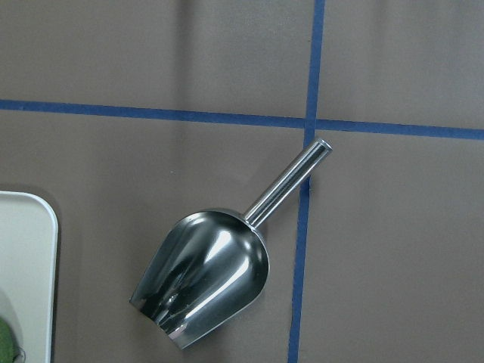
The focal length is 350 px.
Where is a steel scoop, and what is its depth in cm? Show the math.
Pixel: (203, 280)
Edge pixels: (157, 324), (326, 142)
Apparent span = √((326 - 157)² + (324 - 142)²) = 248 px
Physical span ≈ 23.2 cm
Depth = focal length × physical span / apparent span = 350 × 23.2 / 248 = 32.7 cm
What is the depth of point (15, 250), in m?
0.351
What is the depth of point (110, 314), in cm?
35.3
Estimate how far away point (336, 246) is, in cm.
34.6
